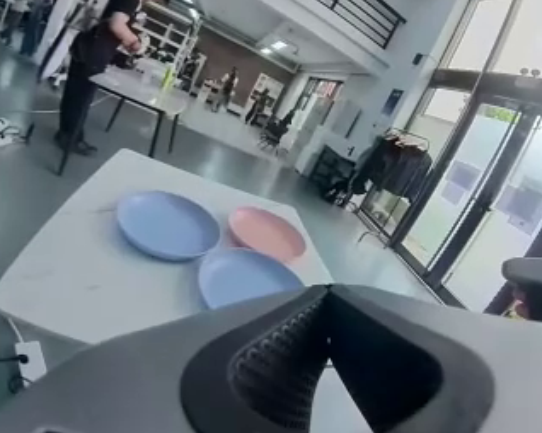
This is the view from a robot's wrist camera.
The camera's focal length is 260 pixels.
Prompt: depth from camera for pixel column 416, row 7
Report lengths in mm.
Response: Approx. 3340 mm.

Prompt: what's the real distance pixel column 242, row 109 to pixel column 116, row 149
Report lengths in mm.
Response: Approx. 4374 mm.

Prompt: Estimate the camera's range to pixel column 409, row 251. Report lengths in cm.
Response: Approx. 313.2 cm.

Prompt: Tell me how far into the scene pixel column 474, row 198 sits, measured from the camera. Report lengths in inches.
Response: Approx. 92.5 in.

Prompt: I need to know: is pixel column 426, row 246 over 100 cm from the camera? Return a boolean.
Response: True

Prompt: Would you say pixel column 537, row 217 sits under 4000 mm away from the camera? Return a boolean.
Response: True

